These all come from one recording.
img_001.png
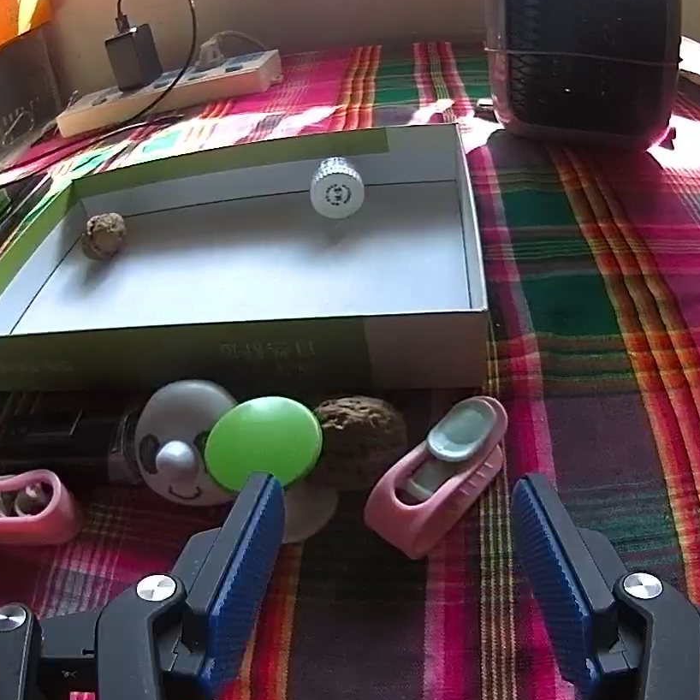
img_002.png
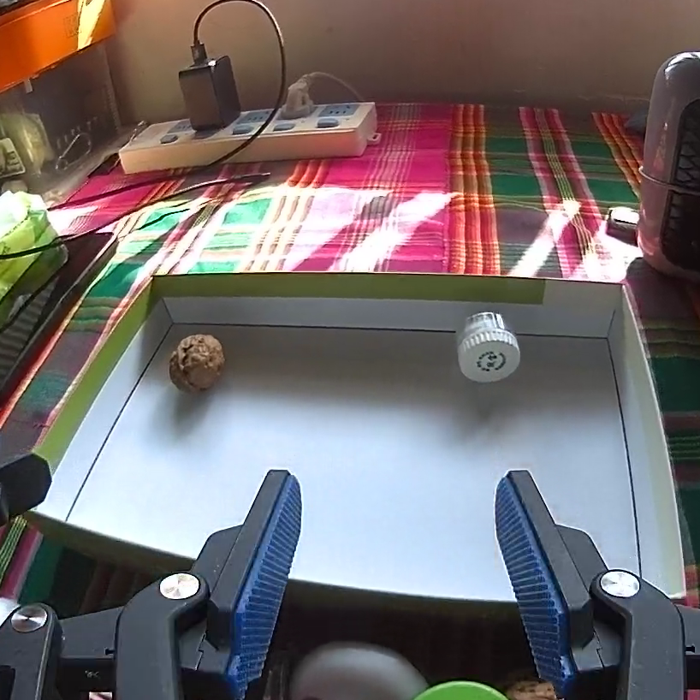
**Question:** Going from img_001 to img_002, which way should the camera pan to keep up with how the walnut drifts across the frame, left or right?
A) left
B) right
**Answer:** A

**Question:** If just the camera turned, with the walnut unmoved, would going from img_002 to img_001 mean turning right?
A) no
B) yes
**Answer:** A

